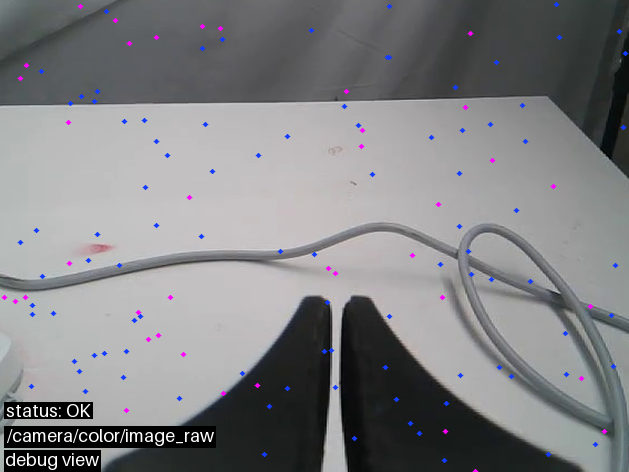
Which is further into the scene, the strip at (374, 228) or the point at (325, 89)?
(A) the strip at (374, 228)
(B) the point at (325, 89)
B
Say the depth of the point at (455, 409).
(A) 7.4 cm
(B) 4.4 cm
A
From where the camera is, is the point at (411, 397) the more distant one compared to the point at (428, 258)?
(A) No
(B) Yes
A
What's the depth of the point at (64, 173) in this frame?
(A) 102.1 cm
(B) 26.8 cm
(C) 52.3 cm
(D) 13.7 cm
C
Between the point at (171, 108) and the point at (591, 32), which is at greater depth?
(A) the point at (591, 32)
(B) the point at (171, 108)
A
